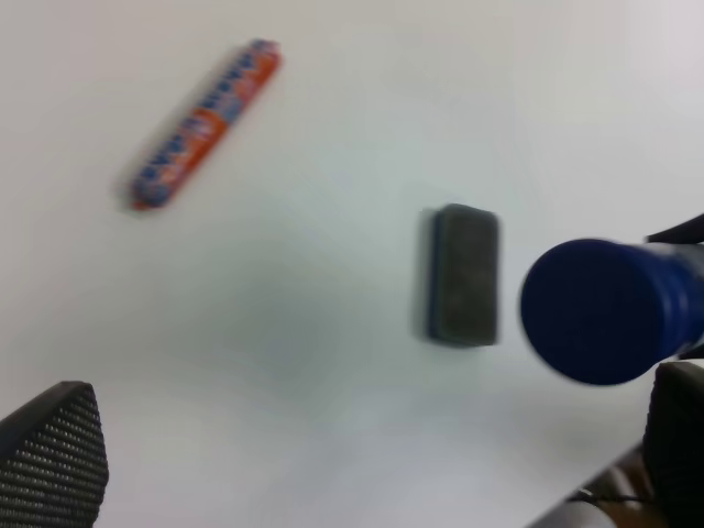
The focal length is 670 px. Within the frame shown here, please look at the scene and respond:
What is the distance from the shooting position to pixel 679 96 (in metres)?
0.745

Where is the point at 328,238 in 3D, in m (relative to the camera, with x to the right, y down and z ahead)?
(-0.021, -0.022, 0.530)

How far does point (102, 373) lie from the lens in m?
0.441

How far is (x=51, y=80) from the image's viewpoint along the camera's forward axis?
47.0cm

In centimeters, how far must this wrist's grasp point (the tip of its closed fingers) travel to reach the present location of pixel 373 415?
39.8

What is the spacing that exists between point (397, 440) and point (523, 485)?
116mm

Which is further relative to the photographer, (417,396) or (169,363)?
(417,396)

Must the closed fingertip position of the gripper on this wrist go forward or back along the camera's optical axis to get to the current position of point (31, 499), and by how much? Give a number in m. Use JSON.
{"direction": "back", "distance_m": 0.023}

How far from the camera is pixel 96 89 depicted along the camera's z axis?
0.482m

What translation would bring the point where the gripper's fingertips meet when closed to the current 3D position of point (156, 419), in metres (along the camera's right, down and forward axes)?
(-0.135, 0.075, 0.328)

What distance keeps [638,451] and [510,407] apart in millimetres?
152

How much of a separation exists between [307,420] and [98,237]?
0.195 m

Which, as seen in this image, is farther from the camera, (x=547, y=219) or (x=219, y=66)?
(x=547, y=219)

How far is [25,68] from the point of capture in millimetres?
464

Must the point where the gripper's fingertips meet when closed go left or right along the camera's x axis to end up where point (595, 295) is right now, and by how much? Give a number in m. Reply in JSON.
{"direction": "right", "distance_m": 0.072}

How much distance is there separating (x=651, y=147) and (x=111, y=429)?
0.585 meters

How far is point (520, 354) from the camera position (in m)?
0.576

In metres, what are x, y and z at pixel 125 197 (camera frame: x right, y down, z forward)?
(-0.161, -0.048, 0.473)

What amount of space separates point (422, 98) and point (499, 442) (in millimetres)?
303

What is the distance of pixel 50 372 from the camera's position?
43.0 centimetres

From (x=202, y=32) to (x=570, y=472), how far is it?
465 mm

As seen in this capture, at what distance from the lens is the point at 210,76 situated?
521mm

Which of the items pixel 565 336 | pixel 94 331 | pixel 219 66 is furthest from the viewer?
pixel 219 66

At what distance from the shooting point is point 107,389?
440mm

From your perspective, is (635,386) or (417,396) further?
(635,386)

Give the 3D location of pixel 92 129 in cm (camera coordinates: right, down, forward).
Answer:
(-18.4, -9.5, 47.4)

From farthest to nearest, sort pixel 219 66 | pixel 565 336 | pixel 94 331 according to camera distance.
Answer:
pixel 219 66 > pixel 94 331 > pixel 565 336
